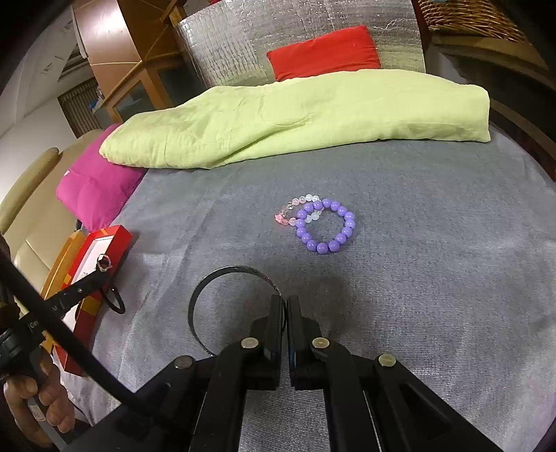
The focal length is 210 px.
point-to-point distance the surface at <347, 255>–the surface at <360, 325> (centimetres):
6
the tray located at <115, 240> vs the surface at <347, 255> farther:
tray located at <115, 240>
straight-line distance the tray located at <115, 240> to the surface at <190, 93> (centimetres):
90
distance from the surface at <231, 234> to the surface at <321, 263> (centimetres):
11
